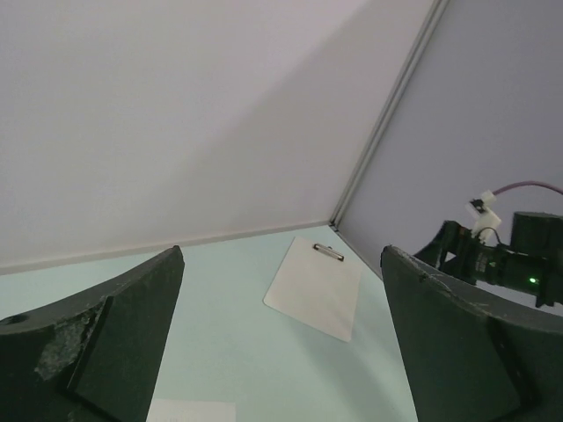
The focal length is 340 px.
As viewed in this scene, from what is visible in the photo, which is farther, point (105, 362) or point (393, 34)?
point (393, 34)

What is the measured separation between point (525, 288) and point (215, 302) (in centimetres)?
56.4

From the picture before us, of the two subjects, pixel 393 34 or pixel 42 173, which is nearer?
pixel 42 173

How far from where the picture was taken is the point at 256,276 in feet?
2.776

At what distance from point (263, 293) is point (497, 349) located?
0.764 metres

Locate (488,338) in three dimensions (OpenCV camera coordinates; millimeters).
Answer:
(43, 26, 72)

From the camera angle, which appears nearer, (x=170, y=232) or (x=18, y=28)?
(x=18, y=28)

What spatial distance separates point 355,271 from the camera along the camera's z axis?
99.3cm

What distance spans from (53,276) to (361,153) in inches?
34.72

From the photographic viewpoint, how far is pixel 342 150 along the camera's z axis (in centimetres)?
102.9

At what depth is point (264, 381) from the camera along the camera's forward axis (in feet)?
2.074

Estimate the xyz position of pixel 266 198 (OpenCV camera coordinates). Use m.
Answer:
(-0.051, -0.043, 0.961)

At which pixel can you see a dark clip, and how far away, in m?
(329, 251), 1.026 m

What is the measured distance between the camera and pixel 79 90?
0.551 metres

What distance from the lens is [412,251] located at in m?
1.009

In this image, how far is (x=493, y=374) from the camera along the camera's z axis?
70 mm

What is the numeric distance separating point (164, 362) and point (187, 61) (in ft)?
1.764

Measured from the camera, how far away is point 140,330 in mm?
106
